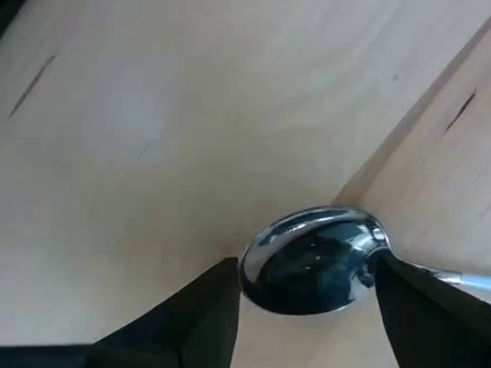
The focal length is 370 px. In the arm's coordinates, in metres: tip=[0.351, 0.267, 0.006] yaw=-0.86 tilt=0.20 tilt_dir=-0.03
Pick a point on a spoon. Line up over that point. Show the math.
Spoon: at (307, 275)
Spot straight below the gripper: (307, 273)
Offset right in the image: about -0.002 m
Offset up in the image: about 0.002 m
Image right, in the arm's axes = (cos(yaw), sin(yaw)) = (cos(-0.86), sin(-0.86)) = (0.652, -0.758)
Image up, in the arm's axes = (-sin(yaw), cos(yaw)) = (0.758, 0.652)
Move = offset right * image right + offset up * image up = -0.002 * (0.652, -0.758) + 0.002 * (0.758, 0.652) = (0.000, 0.003) m
Goal = tip + move = (0.351, 0.267) + (0.000, 0.003) = (0.351, 0.270) m
Length of the move = sqrt(0.000^2 + 0.003^2) = 0.003 m
Already lined up (within 0.02 m)? 0.003 < 0.02, so yes
